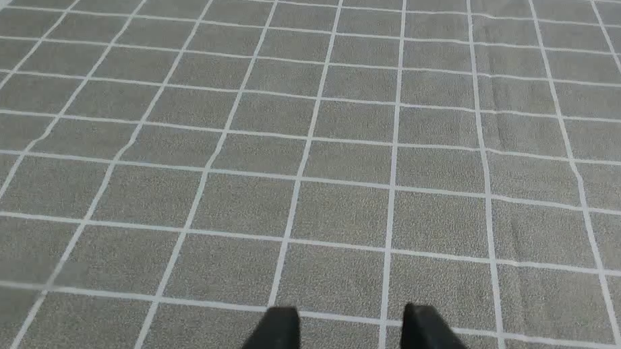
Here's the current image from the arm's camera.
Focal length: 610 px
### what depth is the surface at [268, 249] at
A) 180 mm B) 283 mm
B

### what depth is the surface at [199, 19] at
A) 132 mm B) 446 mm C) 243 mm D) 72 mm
B

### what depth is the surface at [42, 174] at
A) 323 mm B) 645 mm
A

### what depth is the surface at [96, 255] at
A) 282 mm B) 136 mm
A

